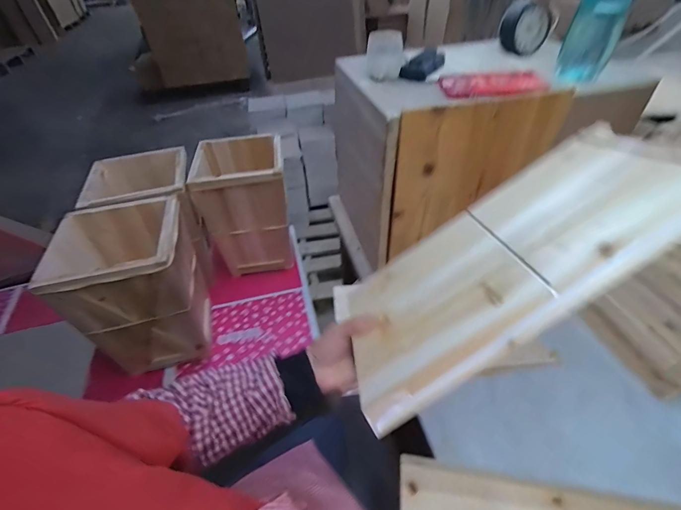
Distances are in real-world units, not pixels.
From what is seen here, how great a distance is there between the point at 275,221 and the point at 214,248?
20.4 centimetres

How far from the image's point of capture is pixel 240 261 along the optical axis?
1.098 metres

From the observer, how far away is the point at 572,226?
32.2 cm

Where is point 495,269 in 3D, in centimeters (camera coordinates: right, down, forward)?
(15.2, 1.4, 34.4)

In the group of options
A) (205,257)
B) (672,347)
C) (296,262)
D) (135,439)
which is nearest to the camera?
(135,439)

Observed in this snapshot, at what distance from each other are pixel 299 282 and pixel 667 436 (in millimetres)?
889

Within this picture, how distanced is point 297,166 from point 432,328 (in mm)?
1334

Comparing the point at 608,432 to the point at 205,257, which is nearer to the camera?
the point at 608,432

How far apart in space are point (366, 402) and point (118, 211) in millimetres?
796

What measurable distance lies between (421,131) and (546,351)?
42.8 centimetres

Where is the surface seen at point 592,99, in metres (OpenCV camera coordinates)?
(0.435, -0.268, 0.603)

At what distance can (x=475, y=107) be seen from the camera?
52.5cm

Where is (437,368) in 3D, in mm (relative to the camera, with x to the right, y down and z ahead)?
(87, 101, 312)

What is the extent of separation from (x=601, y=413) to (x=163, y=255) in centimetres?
80.4

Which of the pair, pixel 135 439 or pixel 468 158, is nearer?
pixel 135 439

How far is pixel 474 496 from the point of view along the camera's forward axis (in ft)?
1.474

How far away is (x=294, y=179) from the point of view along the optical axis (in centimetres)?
158.6

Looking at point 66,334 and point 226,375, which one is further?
point 66,334

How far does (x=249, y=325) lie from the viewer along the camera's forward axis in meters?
1.026

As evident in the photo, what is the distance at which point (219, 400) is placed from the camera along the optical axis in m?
0.411

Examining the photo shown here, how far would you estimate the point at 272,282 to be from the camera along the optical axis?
1.143 metres

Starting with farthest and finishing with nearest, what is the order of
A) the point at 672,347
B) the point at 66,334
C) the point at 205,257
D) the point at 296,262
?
the point at 66,334 → the point at 296,262 → the point at 205,257 → the point at 672,347

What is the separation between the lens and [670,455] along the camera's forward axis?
19.58 inches
